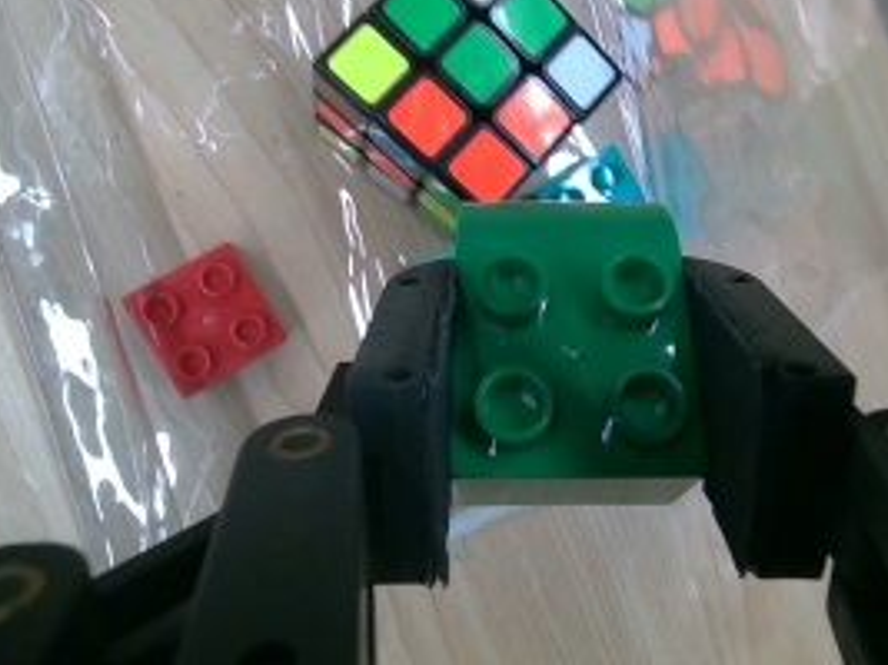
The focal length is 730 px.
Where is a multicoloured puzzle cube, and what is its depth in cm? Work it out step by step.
Position in the image: (470, 58)
Edge pixels: (379, 5), (539, 165)
Size in pixels = sqrt((539 - 379)**2 + (165 - 5)**2) = 226 px
Real size ~ 5.3 cm
Distance from the camera = focal length * real size / size in pixels = 730 * 5.3 / 226 = 17.1 cm
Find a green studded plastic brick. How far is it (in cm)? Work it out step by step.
Position in the image: (573, 360)
Edge pixels: (578, 204), (578, 477)
Size in pixels = 477 - 204 = 273 px
Real size ~ 3.7 cm
Distance from the camera = focal length * real size / size in pixels = 730 * 3.7 / 273 = 9.9 cm
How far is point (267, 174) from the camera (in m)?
0.217
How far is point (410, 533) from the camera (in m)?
0.072
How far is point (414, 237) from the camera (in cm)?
23.0
